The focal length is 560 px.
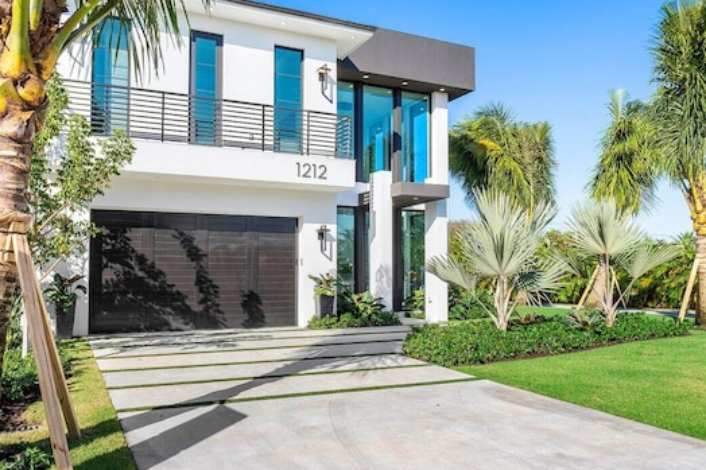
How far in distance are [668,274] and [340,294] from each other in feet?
40.4

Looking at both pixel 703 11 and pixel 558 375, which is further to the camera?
pixel 703 11

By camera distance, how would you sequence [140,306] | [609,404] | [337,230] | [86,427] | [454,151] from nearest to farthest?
1. [86,427]
2. [609,404]
3. [140,306]
4. [337,230]
5. [454,151]

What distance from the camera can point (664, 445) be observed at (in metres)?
4.89

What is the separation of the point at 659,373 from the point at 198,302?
8.99 metres

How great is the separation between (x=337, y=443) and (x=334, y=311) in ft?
29.1

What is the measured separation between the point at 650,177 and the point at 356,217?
9.01 meters

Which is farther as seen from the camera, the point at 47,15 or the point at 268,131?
the point at 268,131

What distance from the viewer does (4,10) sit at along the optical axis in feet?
12.4

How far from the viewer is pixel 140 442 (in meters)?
4.81

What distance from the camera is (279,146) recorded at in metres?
13.4

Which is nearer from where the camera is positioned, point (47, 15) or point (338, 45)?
point (47, 15)

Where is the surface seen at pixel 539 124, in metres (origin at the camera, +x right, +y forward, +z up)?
(7.42, 22.57, 4.41)

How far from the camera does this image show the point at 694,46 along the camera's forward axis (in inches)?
504

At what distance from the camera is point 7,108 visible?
12.4ft

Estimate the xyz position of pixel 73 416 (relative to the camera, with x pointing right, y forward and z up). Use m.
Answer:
(-2.29, 4.60, -1.49)

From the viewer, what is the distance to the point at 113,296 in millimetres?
11801

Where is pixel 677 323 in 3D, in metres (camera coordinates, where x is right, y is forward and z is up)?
(7.07, 12.62, -1.93)

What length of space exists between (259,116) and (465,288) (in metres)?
6.21

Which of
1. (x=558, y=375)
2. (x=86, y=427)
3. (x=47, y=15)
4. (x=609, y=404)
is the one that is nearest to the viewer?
(x=47, y=15)

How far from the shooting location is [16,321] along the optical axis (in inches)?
366

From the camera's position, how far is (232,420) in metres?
5.54

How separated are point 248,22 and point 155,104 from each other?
115 inches
